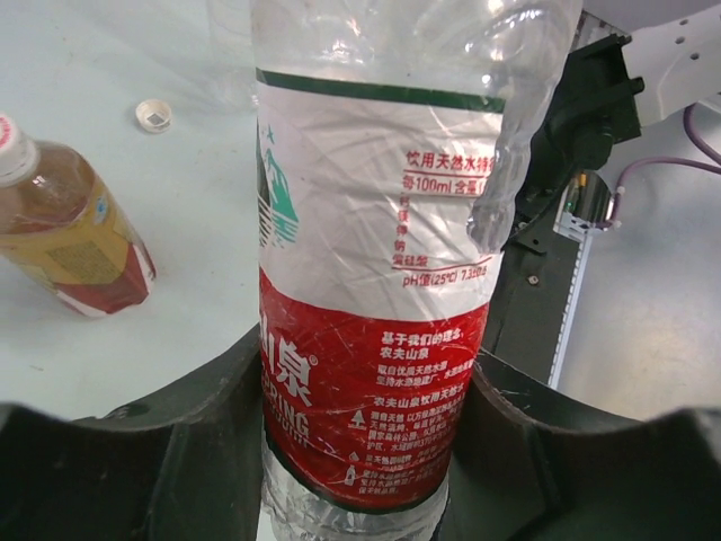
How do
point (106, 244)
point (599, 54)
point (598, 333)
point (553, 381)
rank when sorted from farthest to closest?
point (598, 333) > point (553, 381) > point (599, 54) > point (106, 244)

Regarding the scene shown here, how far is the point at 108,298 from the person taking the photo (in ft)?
1.055

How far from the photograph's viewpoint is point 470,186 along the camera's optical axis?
0.233 ft

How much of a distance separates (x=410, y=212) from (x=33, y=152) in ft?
0.737

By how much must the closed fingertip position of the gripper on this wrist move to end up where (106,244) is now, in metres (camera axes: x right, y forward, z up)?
(-0.158, 0.121, 0.036)

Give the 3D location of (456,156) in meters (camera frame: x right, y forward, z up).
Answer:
(0.014, 0.068, 0.018)

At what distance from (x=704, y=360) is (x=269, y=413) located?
1.725ft

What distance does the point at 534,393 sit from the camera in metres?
0.083

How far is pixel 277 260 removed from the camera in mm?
81

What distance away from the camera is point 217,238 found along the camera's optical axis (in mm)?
394

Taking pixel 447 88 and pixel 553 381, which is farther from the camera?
pixel 553 381

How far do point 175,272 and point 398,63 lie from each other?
1.163 ft

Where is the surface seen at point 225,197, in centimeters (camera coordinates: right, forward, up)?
(-12.9, 40.9, 7.1)

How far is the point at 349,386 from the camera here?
8.4 cm

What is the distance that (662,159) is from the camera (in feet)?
1.803

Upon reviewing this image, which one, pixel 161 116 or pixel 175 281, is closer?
pixel 175 281

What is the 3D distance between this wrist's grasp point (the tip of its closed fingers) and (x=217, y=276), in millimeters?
264

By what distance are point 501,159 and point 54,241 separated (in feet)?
0.843

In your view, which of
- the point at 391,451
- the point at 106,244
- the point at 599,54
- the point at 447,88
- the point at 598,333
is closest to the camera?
the point at 447,88

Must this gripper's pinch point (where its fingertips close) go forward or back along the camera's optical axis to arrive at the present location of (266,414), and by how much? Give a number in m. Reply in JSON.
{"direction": "back", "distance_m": 0.044}

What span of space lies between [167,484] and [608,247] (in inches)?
20.51

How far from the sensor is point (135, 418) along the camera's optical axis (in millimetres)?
67

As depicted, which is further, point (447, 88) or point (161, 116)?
point (161, 116)

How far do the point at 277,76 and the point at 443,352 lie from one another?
57mm

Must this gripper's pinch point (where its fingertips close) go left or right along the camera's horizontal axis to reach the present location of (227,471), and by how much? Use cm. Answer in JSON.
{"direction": "left", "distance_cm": 2.6}

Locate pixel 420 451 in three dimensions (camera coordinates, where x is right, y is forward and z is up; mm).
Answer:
(12, 94, -38)

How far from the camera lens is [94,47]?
43.3 cm
